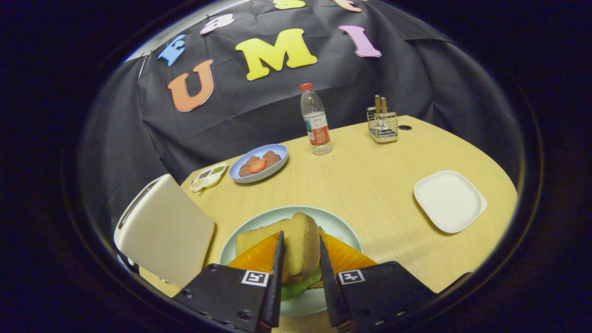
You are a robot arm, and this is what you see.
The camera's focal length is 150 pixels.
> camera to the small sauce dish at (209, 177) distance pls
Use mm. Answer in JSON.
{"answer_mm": 496}
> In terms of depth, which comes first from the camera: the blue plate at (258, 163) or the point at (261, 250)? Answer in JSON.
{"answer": "point at (261, 250)"}
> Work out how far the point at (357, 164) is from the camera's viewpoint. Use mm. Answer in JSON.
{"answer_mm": 355}
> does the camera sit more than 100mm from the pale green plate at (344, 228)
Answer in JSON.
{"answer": true}
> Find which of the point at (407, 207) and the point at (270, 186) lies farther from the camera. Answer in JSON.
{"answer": "point at (270, 186)"}
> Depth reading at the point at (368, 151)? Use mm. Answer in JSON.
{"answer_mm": 396}
